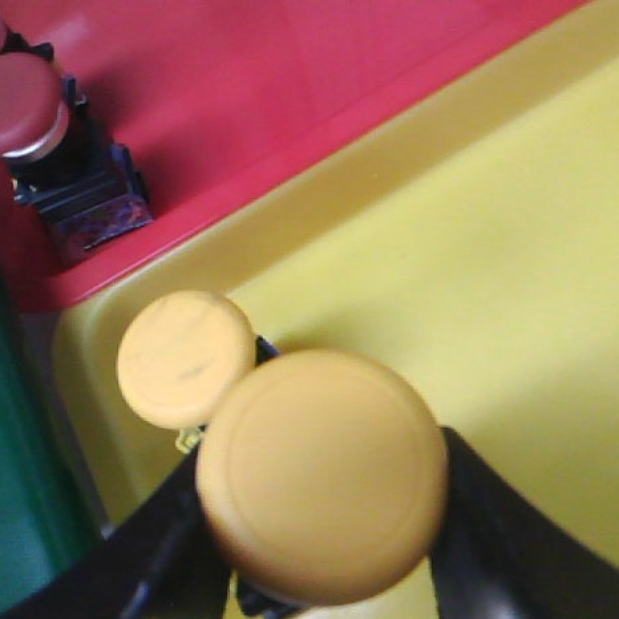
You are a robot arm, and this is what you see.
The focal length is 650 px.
Question: A list sorted from nearest to farthest from the camera puts the yellow cap at (322,464) before the red button at (7,102). Is that order correct or wrong?
Answer: Correct.

Question: If the image is cropped to the columns between its right edge and the red button at (7,102)'s center, is the yellow cap at (322,464)'s center inside the crop?
Answer: Yes.

Question: To get the yellow cap at (322,464) sliding away from the red button at (7,102), which side of it do I hit, right or left, camera view?
Answer: Left.

Question: Suppose a haze effect is added that grows stronger toward the bottom of the picture; which of the yellow cap at (322,464) or the red button at (7,102) looks hazier?
Answer: The yellow cap.

